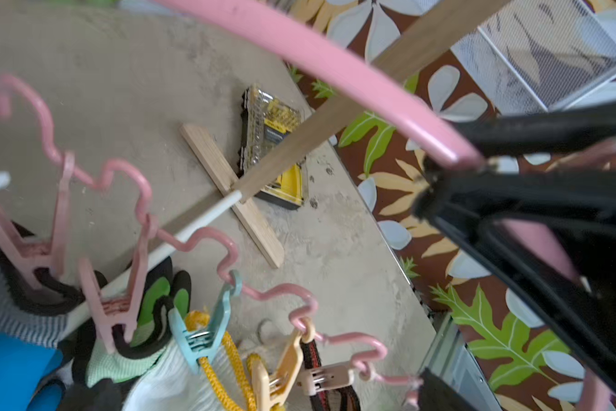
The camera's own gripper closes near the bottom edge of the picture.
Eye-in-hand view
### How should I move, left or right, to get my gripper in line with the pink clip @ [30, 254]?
left

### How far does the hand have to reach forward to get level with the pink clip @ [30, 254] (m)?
roughly 0.065m

